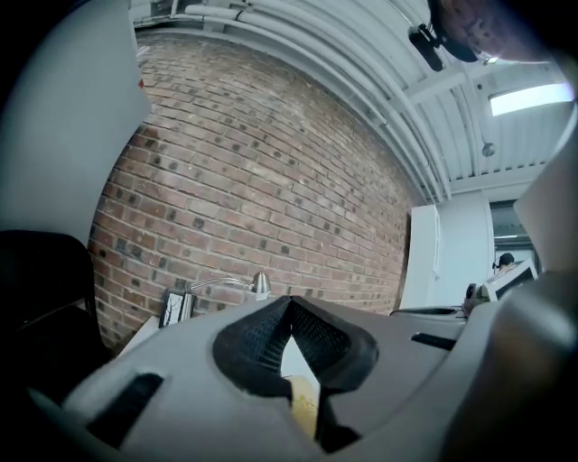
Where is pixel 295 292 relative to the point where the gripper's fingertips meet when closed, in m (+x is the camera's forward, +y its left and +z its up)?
(0.483, -0.023, -0.231)

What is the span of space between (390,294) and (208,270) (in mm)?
1409

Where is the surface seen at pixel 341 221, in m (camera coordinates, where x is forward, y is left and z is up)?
(0.739, -0.298, 0.054)

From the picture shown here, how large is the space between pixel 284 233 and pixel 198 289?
407 millimetres

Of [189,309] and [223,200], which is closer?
[189,309]

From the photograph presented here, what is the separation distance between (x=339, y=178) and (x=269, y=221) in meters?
0.505

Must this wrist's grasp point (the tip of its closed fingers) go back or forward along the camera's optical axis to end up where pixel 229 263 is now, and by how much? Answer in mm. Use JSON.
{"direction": "forward", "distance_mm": 370}

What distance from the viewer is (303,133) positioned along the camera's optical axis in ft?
2.166

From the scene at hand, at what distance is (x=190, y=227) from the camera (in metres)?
0.424

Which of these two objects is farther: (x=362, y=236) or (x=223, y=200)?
(x=362, y=236)

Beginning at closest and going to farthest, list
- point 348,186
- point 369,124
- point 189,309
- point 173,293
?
point 189,309, point 173,293, point 348,186, point 369,124

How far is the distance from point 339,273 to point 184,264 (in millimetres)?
727

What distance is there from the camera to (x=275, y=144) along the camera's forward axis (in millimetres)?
582

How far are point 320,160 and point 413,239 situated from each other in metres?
1.226

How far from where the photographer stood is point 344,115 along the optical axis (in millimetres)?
857

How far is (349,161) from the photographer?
0.810 meters

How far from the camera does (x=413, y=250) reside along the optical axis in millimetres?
1049

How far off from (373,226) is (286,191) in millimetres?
694

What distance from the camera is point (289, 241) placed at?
1.940 ft

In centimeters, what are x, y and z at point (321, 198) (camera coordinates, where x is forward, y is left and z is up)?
(68.2, -16.6, 17.0)

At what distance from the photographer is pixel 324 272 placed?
0.671m

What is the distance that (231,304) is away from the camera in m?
0.470

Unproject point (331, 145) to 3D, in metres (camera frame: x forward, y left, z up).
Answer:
(0.748, -0.267, 0.532)

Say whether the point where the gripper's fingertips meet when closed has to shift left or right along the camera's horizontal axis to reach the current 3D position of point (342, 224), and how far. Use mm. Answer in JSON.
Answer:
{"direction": "right", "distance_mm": 297}

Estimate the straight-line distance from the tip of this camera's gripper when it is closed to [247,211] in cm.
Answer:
46.1

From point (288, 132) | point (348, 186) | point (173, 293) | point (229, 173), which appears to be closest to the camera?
point (173, 293)
